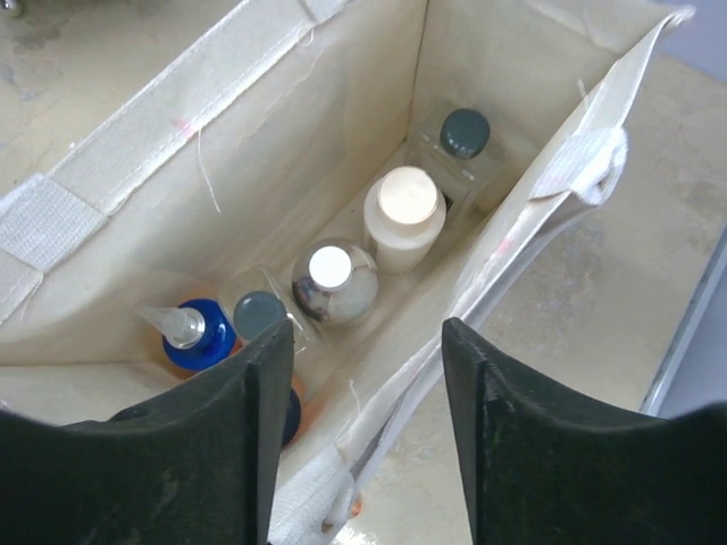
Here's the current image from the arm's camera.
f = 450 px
Question: Any orange bottle in view? Reply YES or NO.
Answer: YES

Question: Where in the image do you see a smooth cream-white bottle, and how far from the camera (in centimeters)?
Answer: (403, 210), 34.5 cm

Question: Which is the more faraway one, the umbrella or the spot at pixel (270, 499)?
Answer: This photo doesn't show any umbrella.

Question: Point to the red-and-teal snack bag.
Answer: I can't spot any red-and-teal snack bag.

